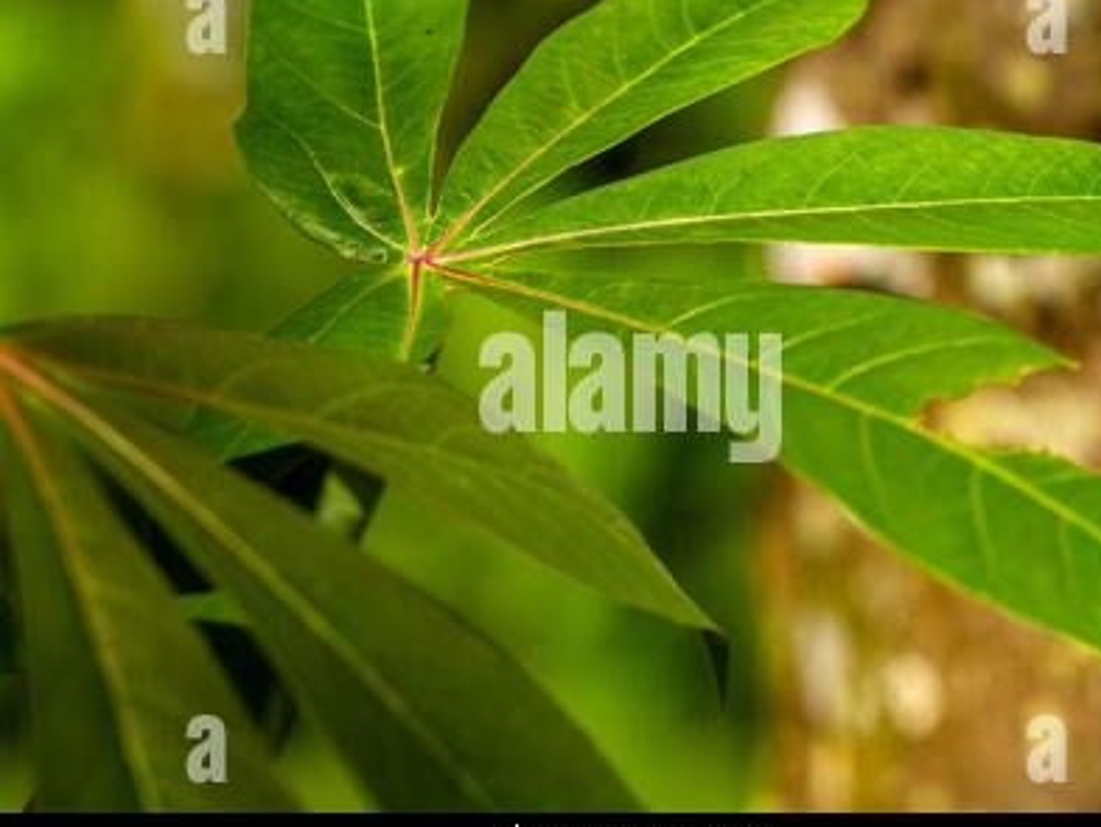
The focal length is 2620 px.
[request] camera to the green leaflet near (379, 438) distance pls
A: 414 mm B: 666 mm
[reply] A
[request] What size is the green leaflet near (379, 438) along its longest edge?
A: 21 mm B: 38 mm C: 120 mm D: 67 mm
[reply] C
